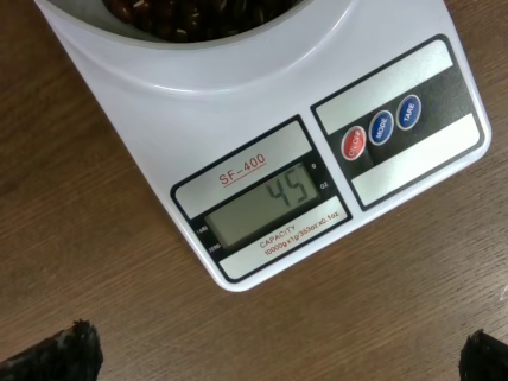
For the fingertips to be even with the white scale at <407, 154>, the arm must advance 10.5 cm.
The gripper, to aim squarely at the white scale at <407, 154>, must move in the image up.
In the left-right direction, the white scale at <407, 154> is displaced from the claw by 5.7 cm to the right.
